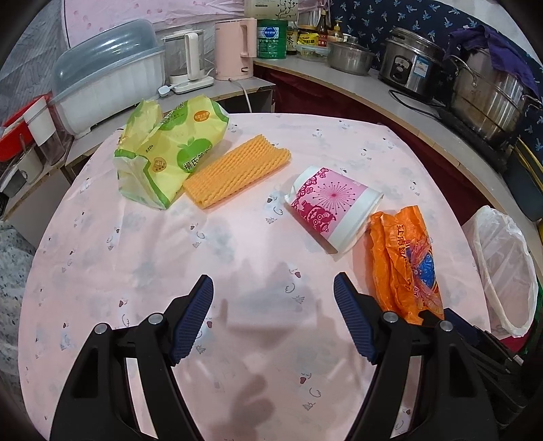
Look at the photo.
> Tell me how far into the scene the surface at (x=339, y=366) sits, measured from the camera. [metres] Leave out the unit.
0.134
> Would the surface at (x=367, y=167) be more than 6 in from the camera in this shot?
Yes
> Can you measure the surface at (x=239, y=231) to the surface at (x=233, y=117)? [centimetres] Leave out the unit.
26.6
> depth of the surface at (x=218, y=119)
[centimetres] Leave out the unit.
25.9
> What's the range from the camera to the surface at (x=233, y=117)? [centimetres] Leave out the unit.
36.7
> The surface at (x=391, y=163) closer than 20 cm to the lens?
No
